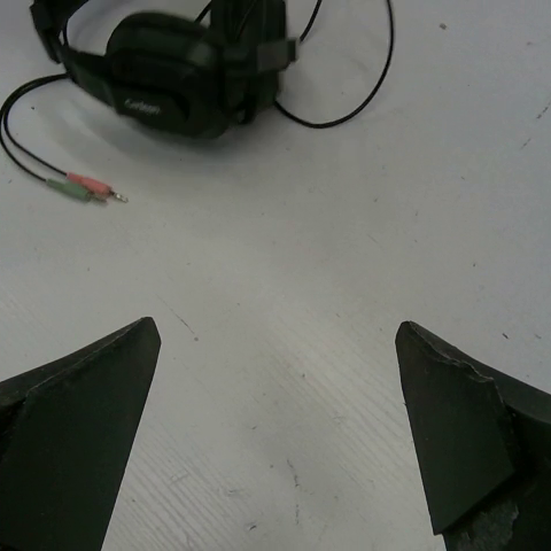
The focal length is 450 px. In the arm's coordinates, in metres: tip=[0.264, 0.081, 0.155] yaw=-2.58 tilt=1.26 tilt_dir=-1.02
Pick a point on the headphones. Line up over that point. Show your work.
Headphones: at (180, 80)
Going straight down, the gripper lands at: (277, 390)
Error right in the image ≈ -0.062 m
Error up in the image ≈ 0.170 m
Image right, in the arm's axes = (cos(yaw), sin(yaw)) = (cos(-2.58), sin(-2.58)) = (-0.846, -0.533)
Image up, in the arm's axes = (-sin(yaw), cos(yaw)) = (0.533, -0.846)
Move = error right × image right + error up × image up = -0.062 × (-0.846, -0.533) + 0.170 × (0.533, -0.846) = (0.143, -0.111) m
Goal = tip + move = (0.264, 0.081) + (0.143, -0.111) = (0.407, -0.030) m
Distance to move = √(0.143² + (-0.111)²) = 0.181 m
Lined up already (within 0.02 m)? 0.181 ≥ 0.02, so no
